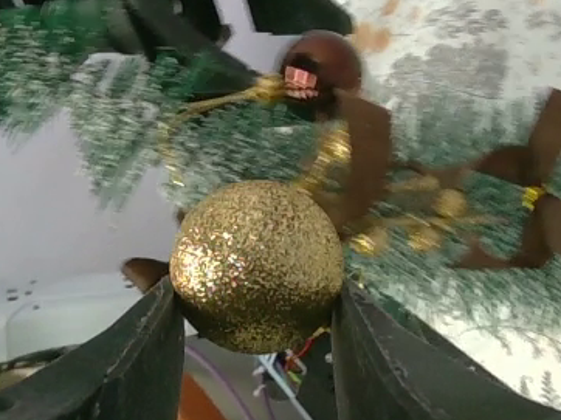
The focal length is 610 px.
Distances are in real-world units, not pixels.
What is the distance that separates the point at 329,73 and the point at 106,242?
707 mm

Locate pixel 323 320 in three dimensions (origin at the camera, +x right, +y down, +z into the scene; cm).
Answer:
(0.9, 2.3, 12.8)

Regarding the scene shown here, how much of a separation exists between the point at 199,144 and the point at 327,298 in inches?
5.89

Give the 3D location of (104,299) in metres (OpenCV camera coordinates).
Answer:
(-0.160, 0.082, 0.547)

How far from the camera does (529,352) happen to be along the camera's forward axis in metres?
0.471

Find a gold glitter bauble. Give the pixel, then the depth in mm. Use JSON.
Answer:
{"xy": [258, 265], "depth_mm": 117}

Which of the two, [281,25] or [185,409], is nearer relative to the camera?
[281,25]

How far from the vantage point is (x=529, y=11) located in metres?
0.534

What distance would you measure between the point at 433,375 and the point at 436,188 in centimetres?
18.3

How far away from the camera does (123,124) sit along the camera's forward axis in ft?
0.862

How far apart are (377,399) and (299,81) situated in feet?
0.619

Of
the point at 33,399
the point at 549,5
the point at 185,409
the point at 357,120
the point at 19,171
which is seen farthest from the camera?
the point at 19,171

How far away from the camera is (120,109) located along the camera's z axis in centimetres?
26.2

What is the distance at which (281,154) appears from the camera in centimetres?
25.8

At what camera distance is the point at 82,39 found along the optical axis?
0.269 meters

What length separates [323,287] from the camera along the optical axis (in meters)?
0.123

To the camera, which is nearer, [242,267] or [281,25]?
[242,267]

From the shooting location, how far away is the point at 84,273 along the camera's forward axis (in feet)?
2.936
